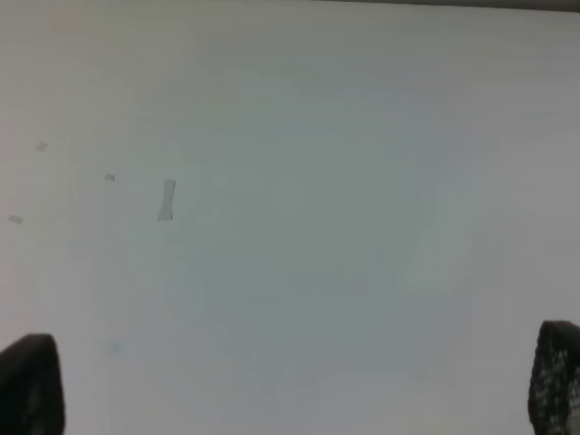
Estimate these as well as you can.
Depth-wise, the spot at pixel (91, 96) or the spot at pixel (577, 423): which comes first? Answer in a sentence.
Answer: The spot at pixel (577, 423) is closer to the camera.
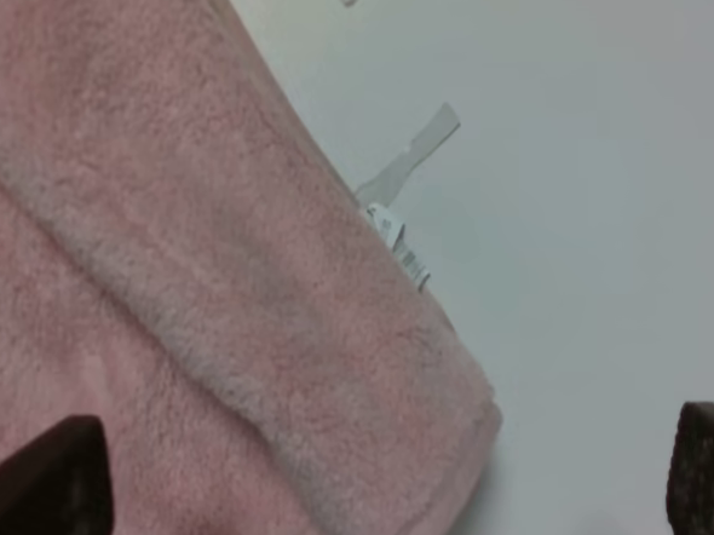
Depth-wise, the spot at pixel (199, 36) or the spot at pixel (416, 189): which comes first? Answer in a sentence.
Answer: The spot at pixel (199, 36) is closer to the camera.
